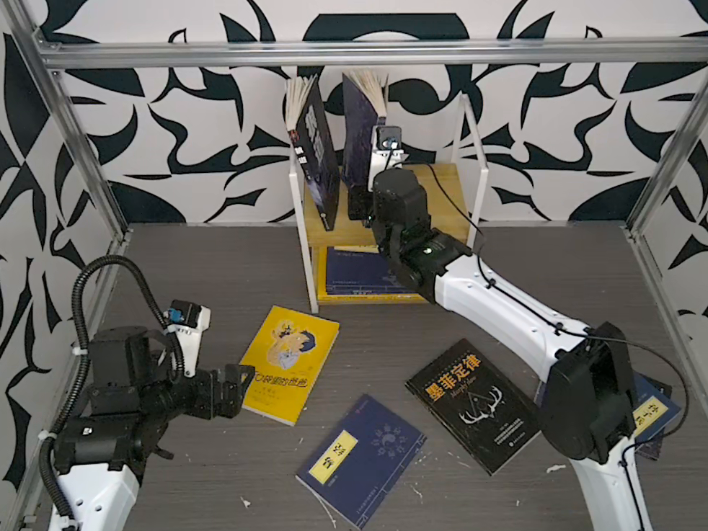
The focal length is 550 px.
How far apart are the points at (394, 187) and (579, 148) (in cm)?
65.7
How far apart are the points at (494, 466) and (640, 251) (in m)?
0.69
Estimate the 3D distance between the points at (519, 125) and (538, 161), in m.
0.10
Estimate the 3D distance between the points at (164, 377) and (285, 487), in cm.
31.9
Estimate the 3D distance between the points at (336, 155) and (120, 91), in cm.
44.0
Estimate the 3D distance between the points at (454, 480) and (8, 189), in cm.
87.2
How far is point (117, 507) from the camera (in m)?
0.50
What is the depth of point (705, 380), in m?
1.05
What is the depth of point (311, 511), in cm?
85.1
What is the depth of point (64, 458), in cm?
51.3
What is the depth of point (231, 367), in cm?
70.0
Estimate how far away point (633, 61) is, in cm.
99.8
